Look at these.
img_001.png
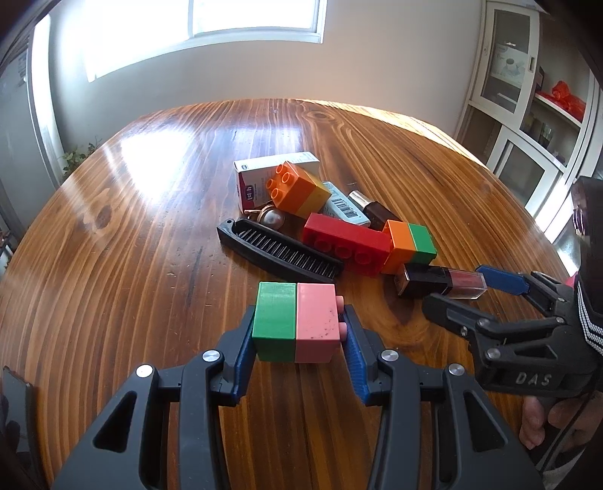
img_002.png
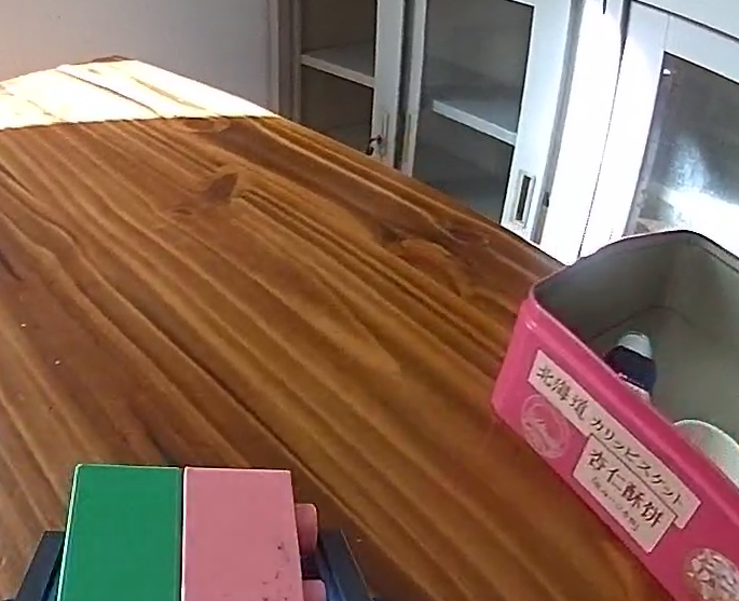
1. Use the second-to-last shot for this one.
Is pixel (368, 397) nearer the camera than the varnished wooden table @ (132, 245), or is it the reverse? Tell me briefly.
Pixel (368, 397), by the look of it.
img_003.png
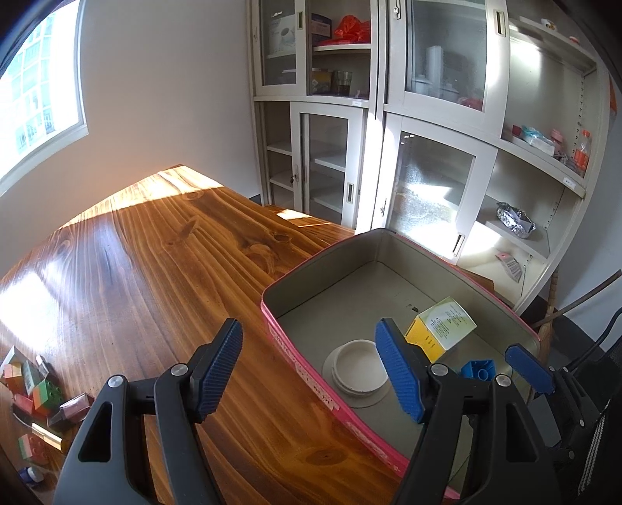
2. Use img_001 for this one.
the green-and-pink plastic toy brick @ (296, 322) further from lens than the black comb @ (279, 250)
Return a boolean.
false
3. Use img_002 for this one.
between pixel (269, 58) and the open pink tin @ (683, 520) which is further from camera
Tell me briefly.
Pixel (269, 58).
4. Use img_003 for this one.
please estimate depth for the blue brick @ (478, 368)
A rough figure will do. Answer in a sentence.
It's 17 centimeters away.
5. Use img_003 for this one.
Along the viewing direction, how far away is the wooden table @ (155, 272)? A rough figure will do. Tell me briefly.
30 centimeters.
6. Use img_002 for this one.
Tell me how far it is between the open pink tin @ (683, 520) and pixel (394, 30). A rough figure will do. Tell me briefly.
Looks like 124 centimeters.
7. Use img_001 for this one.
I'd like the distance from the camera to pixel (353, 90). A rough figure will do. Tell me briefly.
Depth: 98 centimeters.
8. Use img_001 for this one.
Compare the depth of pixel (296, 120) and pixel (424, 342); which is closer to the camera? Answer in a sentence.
Pixel (424, 342) is closest.
